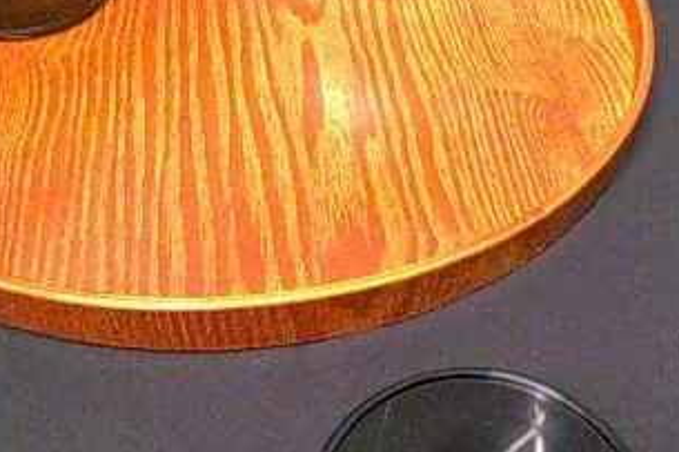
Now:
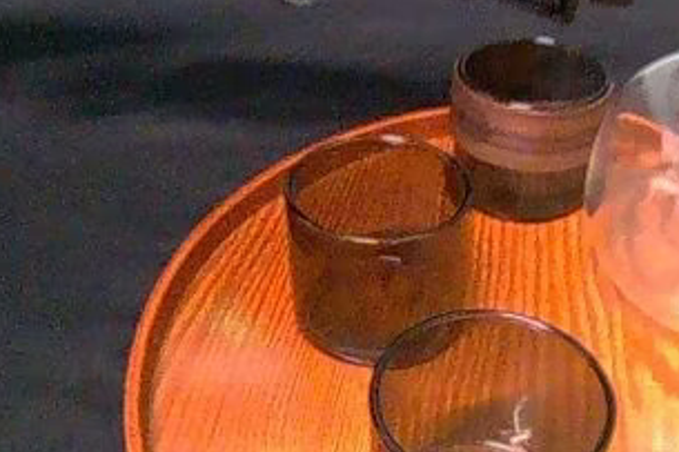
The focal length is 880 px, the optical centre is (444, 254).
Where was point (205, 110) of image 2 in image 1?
out of view
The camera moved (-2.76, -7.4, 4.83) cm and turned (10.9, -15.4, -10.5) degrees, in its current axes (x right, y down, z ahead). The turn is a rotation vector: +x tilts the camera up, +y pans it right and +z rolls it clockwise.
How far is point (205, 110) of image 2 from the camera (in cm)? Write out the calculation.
In image 1: out of view, so can't triangulate
Depth by eye ≈ 47.2 cm
